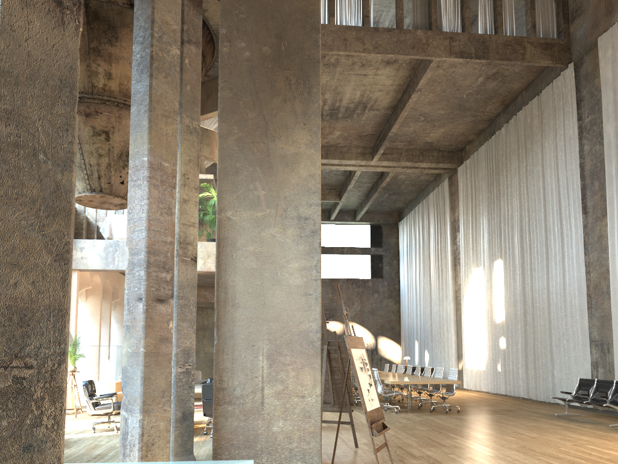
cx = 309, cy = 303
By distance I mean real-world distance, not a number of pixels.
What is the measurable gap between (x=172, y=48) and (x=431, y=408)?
979cm

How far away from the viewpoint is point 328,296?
2952cm

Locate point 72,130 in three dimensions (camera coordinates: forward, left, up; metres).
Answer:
(2.04, 0.91, 0.67)

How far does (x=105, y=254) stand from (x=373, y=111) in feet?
32.9

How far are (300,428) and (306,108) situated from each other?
337 cm

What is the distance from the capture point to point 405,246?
28.3m

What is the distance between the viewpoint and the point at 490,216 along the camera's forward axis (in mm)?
17919

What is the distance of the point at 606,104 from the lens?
1208 cm

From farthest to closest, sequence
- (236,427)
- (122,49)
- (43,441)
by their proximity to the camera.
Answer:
(122,49) > (236,427) > (43,441)

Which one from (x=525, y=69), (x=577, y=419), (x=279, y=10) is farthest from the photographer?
(x=525, y=69)

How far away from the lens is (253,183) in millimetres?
5569

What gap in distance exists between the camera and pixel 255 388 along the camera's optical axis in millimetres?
5367

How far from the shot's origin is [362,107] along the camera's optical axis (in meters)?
17.3

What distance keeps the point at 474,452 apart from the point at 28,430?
651cm

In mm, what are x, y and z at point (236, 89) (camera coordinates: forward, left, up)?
(5646, 774, 2277)

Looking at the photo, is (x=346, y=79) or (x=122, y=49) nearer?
(x=122, y=49)

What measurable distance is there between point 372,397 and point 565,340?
976 cm

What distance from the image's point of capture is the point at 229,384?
5.34 m

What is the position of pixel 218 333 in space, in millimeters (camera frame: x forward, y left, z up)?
(5382, 922, -304)

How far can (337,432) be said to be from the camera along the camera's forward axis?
226 inches

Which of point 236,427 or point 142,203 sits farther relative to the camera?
point 236,427

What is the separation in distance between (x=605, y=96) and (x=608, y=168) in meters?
1.68

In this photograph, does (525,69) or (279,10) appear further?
(525,69)
